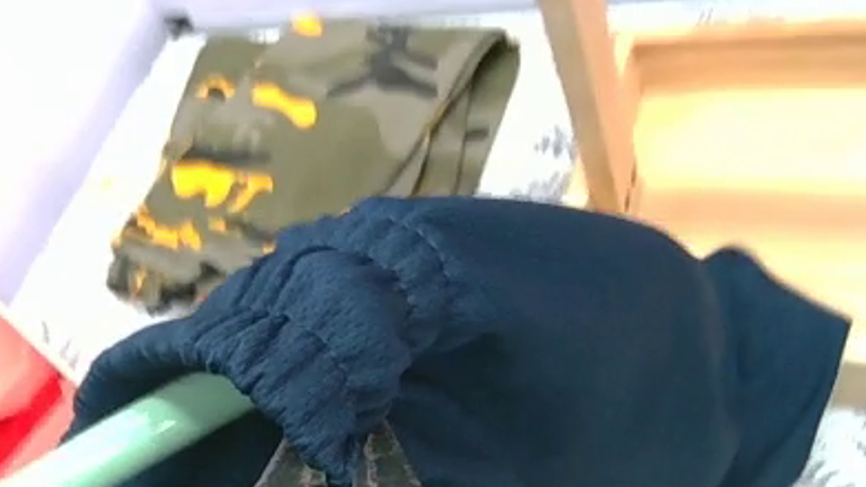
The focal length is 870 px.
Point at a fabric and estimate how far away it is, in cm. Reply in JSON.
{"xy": [313, 120], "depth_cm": 68.2}
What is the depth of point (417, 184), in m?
0.63
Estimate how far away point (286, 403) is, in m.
0.13
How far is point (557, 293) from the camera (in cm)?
20.0
